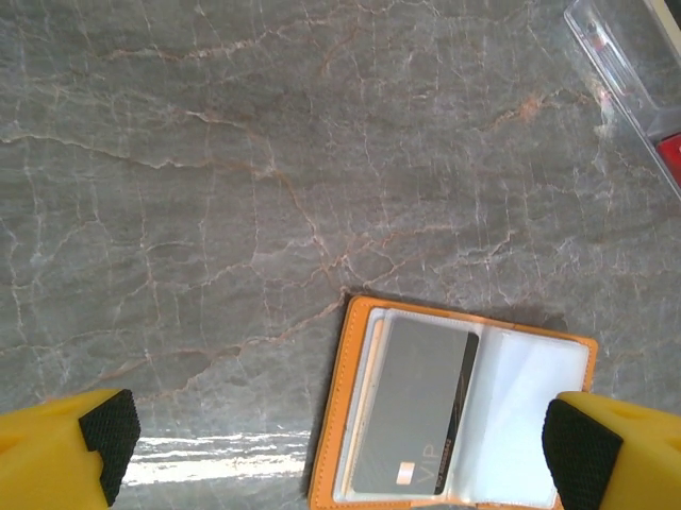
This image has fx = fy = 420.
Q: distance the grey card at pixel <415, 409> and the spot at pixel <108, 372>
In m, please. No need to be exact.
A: 0.14
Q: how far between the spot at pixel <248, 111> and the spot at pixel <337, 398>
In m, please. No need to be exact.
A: 0.14
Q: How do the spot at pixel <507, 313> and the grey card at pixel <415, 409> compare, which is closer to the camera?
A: grey card at pixel <415, 409>
